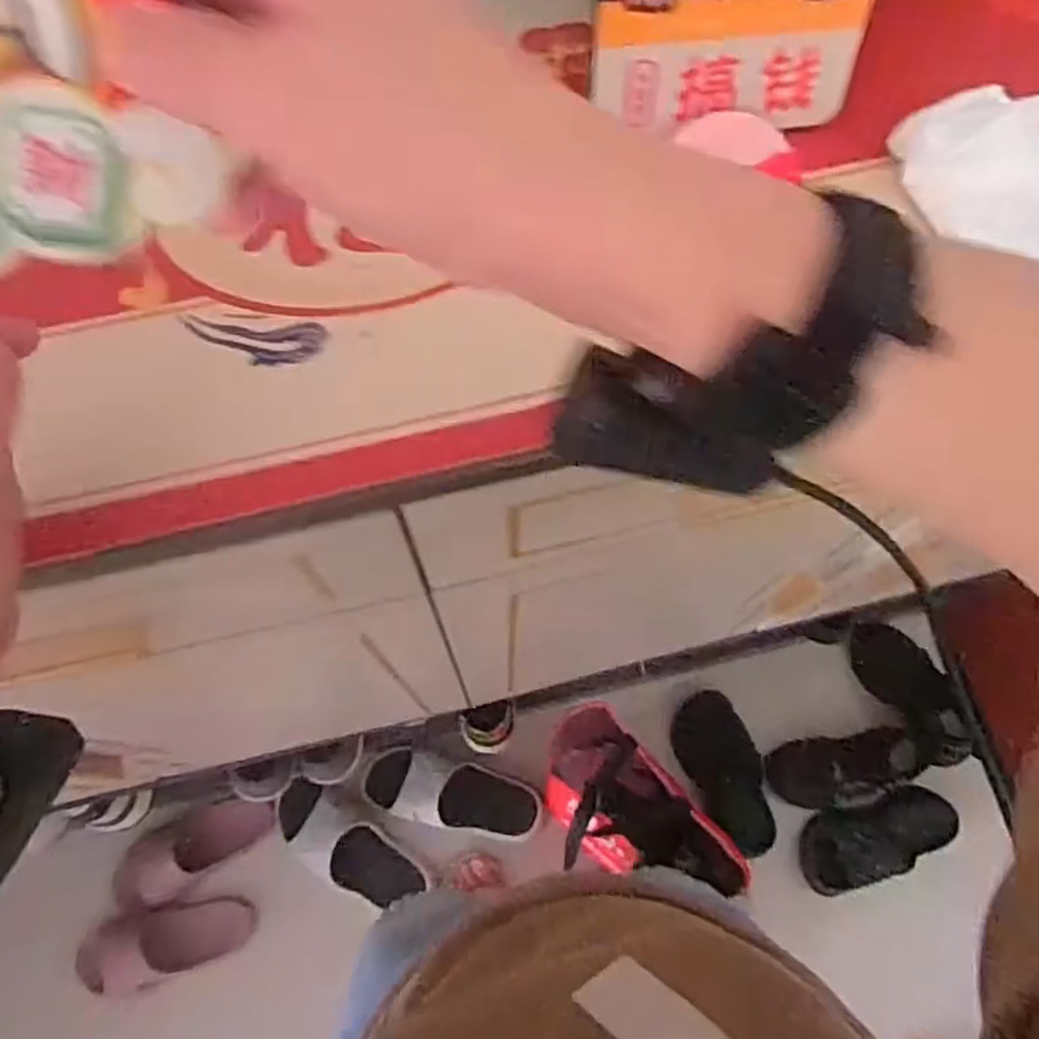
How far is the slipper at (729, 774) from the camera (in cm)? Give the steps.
Edges: (685, 697), (769, 850)
Physical size across the view: about 27.4 cm
Size in the image = sqrt((769 - 685)^2 + (850 - 697)^2) = 175 px
Focal length: about 800 px
Depth = focal length * physical size / size in the image = 800 * 27.4 / 175 = 125.3 cm
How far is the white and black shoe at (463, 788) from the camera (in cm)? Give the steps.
Edges: (365, 772), (540, 821)
Physical size across the view: about 27.8 cm
Size in the image = sqrt((540 - 365)^2 + (821 - 772)^2) = 182 px
Depth = focal length * physical size / size in the image = 800 * 27.8 / 182 = 122.2 cm
